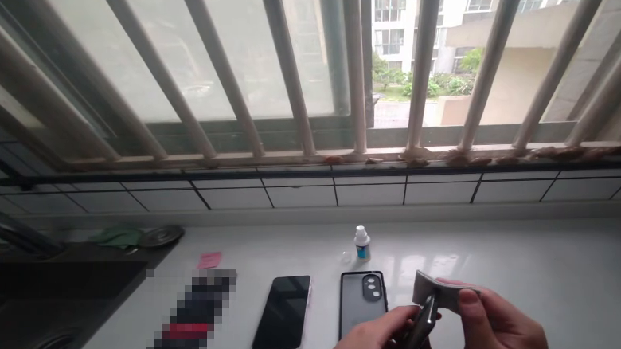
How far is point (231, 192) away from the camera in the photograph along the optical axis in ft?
2.02

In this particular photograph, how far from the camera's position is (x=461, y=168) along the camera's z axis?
46.9cm

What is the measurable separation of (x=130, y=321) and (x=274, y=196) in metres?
0.36

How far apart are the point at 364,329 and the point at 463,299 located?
0.370 ft

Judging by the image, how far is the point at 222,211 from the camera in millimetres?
636

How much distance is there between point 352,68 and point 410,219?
1.363 feet

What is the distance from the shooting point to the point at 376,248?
52.1 centimetres

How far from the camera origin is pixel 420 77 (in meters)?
0.40

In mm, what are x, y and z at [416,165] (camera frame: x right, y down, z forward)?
(208, -23, 477)

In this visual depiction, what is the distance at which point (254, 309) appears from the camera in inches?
15.56

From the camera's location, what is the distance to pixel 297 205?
594 millimetres

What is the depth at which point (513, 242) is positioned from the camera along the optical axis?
1.553ft

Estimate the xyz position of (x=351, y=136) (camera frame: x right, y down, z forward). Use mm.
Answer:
(80, -96, 496)

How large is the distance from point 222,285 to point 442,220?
0.49 m

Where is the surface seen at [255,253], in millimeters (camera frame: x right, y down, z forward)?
(-113, 219, 533)

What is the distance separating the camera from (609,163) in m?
0.41
